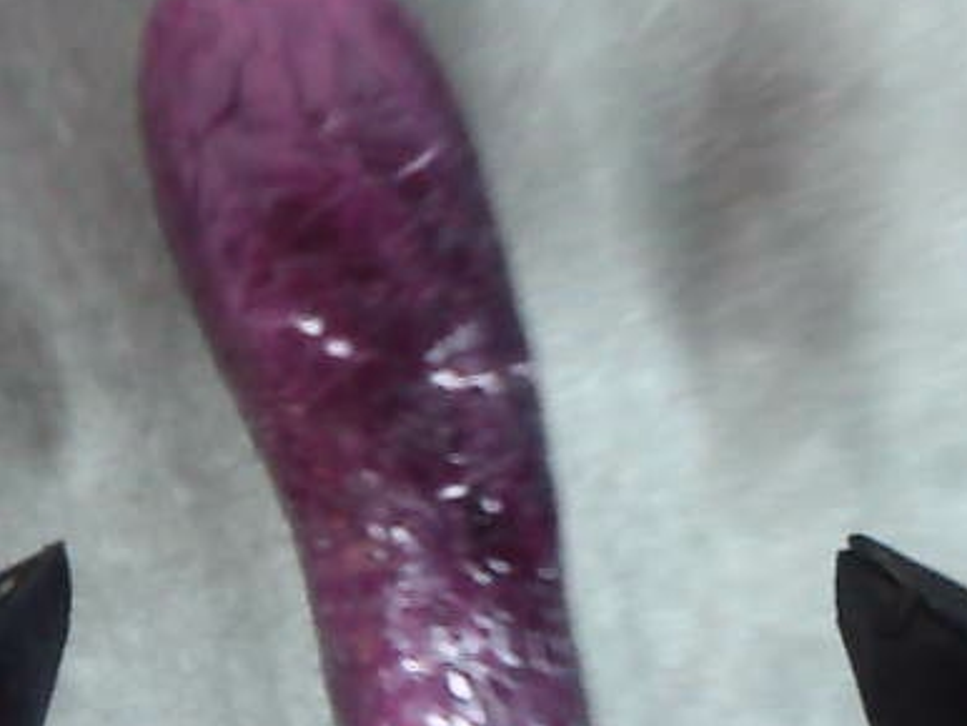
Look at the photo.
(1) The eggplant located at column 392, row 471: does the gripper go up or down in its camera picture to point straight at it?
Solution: Pointing the TCP at the eggplant located at column 392, row 471 means moving it in the image up.
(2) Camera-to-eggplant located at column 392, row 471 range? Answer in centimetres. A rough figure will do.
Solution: Looking through the camera, the eggplant located at column 392, row 471 is about 13 centimeters away.
